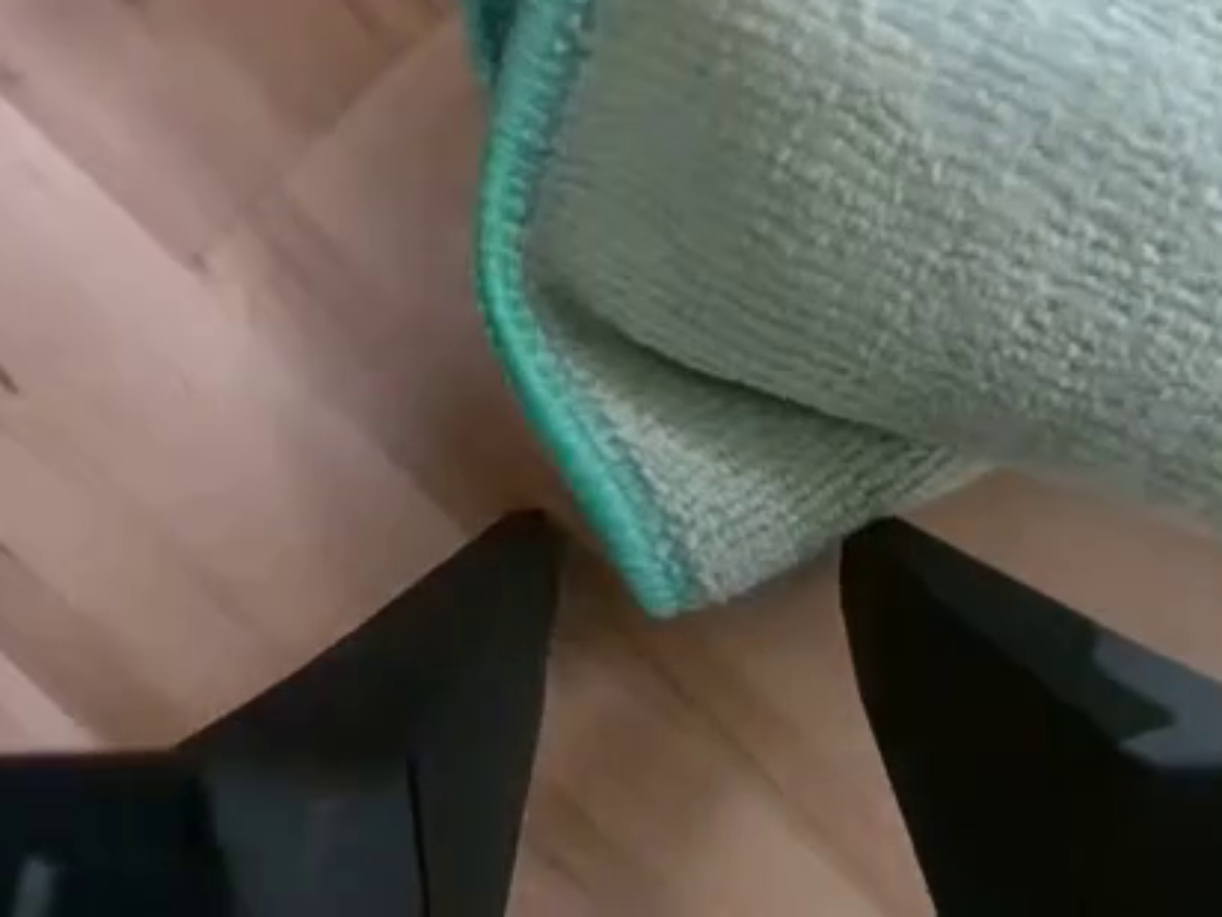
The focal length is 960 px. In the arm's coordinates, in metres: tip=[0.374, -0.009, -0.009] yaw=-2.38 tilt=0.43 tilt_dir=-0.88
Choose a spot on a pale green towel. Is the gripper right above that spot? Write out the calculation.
Pale green towel: at (1015, 158)
Where the gripper would land: (704, 549)
Offset right in the image: about 0.020 m
Offset up in the image: about 0.034 m
Image right, in the arm's axes = (cos(yaw), sin(yaw)) = (cos(-2.38), sin(-2.38)) = (-0.724, -0.690)
Image up, in the arm's axes = (-sin(yaw), cos(yaw)) = (0.690, -0.724)
Move = offset right * image right + offset up * image up = 0.020 * (-0.724, -0.690) + 0.034 * (0.690, -0.724) = (0.009, -0.038) m
Goal = tip + move = (0.374, -0.009) + (0.009, -0.038) = (0.383, -0.047) m
Length of the move = sqrt(0.009^2 + (-0.038)^2) = 0.039 m
Lined up (within 0.02 m)? 0.039 >= 0.02, so no
